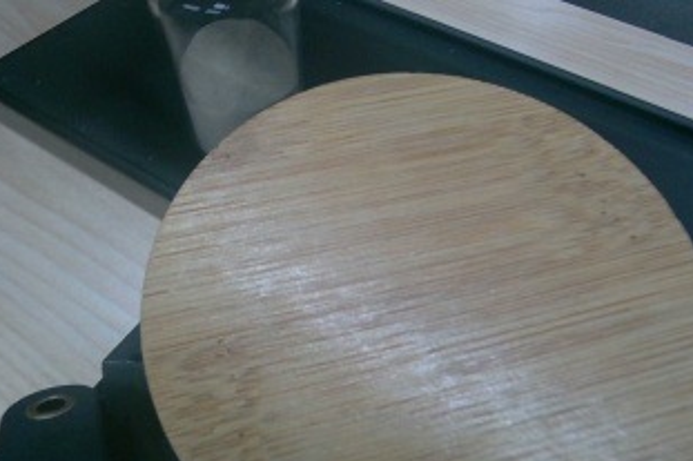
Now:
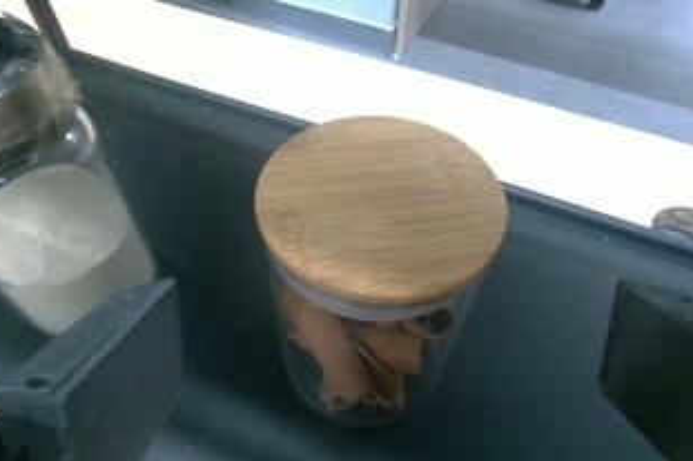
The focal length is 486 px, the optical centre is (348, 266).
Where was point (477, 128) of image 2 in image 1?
[581, 45]
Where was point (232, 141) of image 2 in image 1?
[357, 32]
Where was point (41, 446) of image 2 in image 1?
on the gripper
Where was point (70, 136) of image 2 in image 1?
out of view
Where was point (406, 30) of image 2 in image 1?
out of view
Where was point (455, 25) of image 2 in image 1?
out of view
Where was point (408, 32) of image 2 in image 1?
out of view
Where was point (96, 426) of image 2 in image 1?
on the gripper
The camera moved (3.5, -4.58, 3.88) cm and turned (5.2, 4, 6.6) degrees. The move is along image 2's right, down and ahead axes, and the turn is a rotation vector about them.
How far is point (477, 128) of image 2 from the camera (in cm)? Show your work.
Match in image 1: (581, 45)
Lens distortion: small
With the camera's turn undone = (581, 45) rotated by (-5.2, -4, -6.6) degrees = (510, 80)
Parallax in y = 80 - 128 = -48 px
Pixels from centre = 80 - 266 = -186 px
Depth = (focal length * move down - pixels from centre * move ahead) / parallax = (486 * (-4.58) - (-186) * 3.88) / (-48) = (-2225.88 - (-721.68)) / (-48) = -1504.2 / (-48) = 31.3 cm
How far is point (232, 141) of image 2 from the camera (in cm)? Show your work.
Match in image 1: (357, 32)
Lens distortion: small
With the camera's turn undone = (357, 32) rotated by (-5.2, -4, -6.6) degrees = (300, 86)
Parallax in x = 300 - 232 = 68 px
Pixels from centre = 300 - 348 = -48 px
Depth = (focal length * move right - pixels from centre * move ahead) / parallax = (486 * 3.5 - (-48) * 3.88) / 68 = (1701 - (-186.24)) / 68 = 1887.24 / 68 = 27.8 cm
